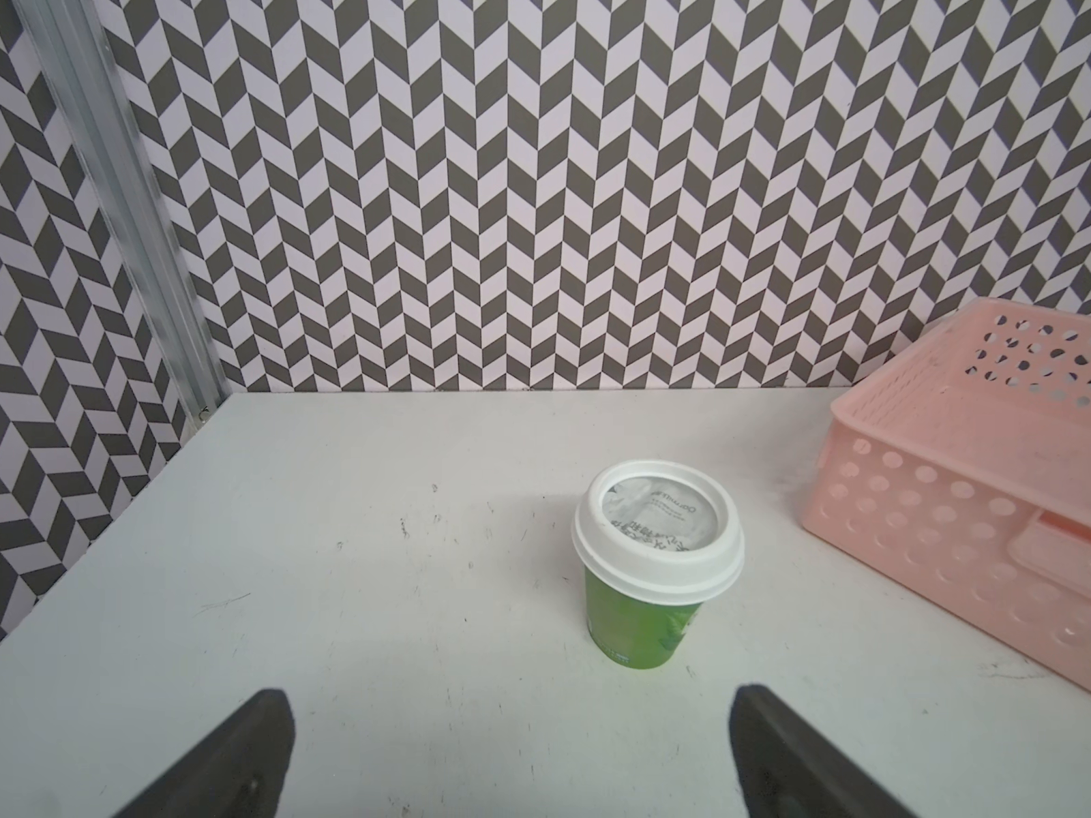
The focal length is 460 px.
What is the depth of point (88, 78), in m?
0.34
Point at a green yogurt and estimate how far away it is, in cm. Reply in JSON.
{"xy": [645, 588], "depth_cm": 18.0}
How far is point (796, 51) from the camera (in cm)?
34.5
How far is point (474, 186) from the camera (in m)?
0.39
